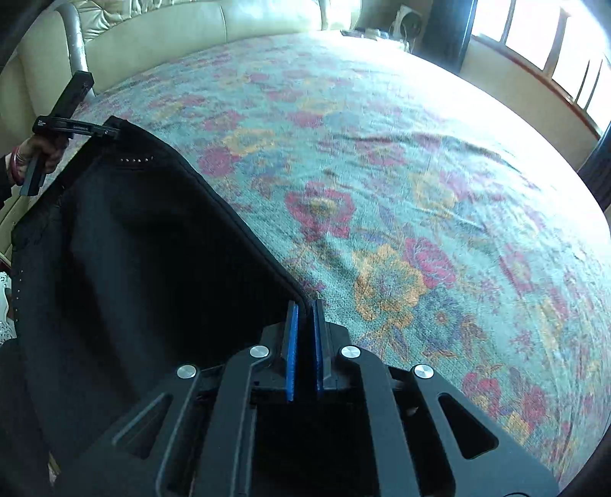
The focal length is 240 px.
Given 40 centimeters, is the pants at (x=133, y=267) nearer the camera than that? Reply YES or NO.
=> YES
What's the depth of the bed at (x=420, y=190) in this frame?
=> It's about 26.7 centimeters away.
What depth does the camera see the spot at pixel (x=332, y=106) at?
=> 36.7 centimeters, roughly.
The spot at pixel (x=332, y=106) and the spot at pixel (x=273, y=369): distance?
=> Roughly 42.3 centimeters in a straight line.
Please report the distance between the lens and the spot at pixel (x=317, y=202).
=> The camera is 24.2 centimeters from the spot at pixel (x=317, y=202).
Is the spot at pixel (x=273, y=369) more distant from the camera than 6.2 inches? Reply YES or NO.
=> NO
